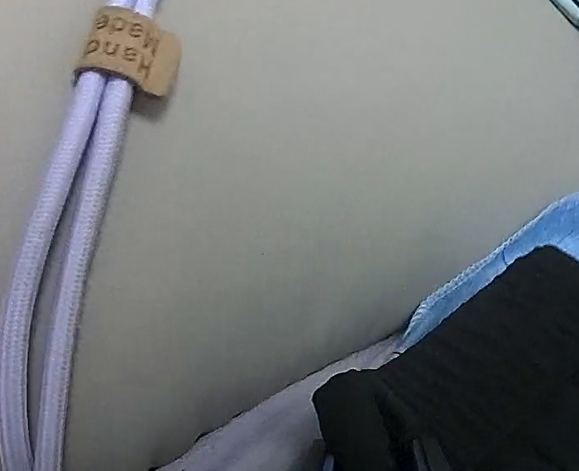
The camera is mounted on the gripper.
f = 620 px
Between the spot at (78, 467) and the spot at (319, 338), the lens is nearest to the spot at (78, 467).
Out of the spot at (48, 240) and the spot at (195, 160), closest to the camera is the spot at (48, 240).
The estimated depth of the spot at (427, 221) from the camera is twenty-four centimetres.
Measured point to point, the spot at (78, 467) and the spot at (319, 338) are nine centimetres apart.
The spot at (361, 335) has a depth from the camera of twenty-two centimetres.
In the real scene, the spot at (80, 127) and the spot at (427, 221) are separated by fifteen centimetres, point to point.
Taking depth into account, the spot at (48, 240) and the spot at (195, 160) are five centimetres apart.
